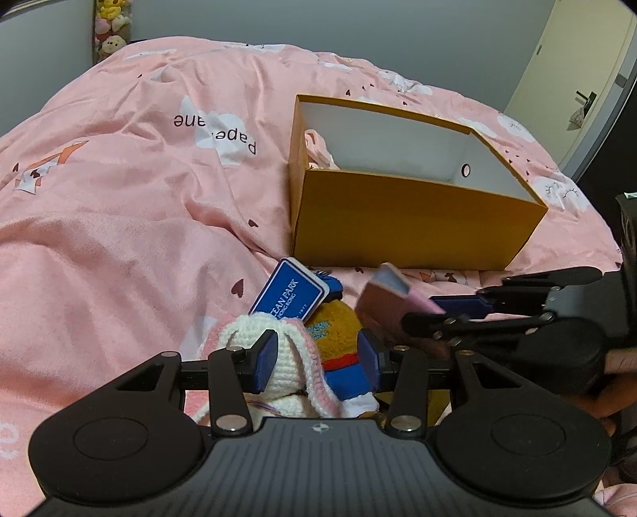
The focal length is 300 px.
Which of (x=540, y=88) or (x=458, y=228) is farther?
(x=540, y=88)

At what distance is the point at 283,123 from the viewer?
44.4 cm

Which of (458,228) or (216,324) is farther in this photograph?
(458,228)

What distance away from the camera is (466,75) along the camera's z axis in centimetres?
183.9

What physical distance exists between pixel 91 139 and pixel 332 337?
0.38 m

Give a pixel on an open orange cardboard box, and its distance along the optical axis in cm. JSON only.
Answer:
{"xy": [398, 226], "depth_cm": 28.6}

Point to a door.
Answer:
(577, 80)

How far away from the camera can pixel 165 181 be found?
10.99 inches

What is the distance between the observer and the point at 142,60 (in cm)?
54.6

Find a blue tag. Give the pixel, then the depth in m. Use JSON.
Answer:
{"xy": [288, 296], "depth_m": 0.216}

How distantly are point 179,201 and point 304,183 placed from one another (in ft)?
0.45

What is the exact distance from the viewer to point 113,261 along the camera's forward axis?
0.524ft

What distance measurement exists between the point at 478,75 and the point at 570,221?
2126 millimetres

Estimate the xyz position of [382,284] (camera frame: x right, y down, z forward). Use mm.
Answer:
(45, 14, 210)

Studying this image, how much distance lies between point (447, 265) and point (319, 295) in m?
0.20

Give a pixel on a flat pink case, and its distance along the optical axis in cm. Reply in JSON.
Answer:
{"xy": [392, 286], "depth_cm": 20.7}

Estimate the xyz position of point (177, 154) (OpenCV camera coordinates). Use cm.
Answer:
(-19.1, -14.8, 34.4)

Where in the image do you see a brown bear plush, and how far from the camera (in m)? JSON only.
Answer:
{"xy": [334, 330], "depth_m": 0.214}

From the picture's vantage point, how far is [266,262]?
0.937 ft

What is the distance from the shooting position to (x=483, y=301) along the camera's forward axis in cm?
18.7

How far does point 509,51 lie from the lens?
5.266ft

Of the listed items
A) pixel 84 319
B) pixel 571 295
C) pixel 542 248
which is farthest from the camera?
pixel 542 248

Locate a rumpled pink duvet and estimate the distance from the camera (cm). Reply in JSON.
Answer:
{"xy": [139, 222], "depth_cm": 18.5}
